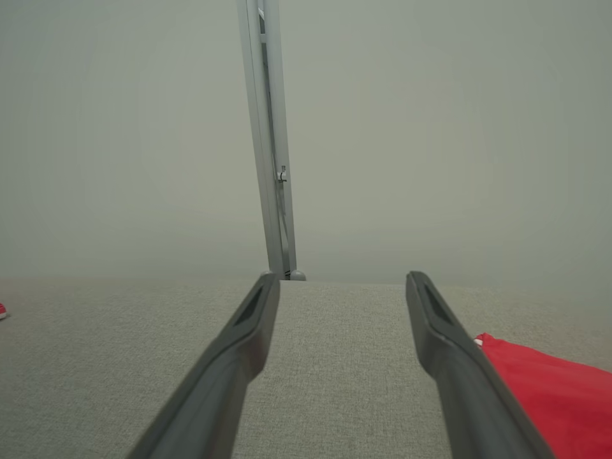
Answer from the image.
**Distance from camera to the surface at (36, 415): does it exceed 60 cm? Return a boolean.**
false

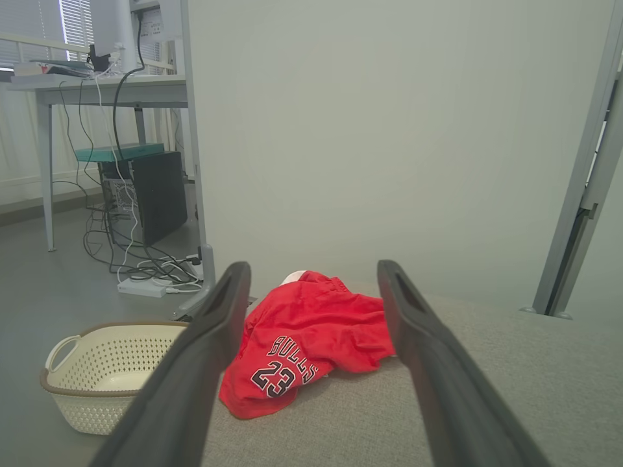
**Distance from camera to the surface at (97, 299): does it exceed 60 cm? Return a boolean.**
true

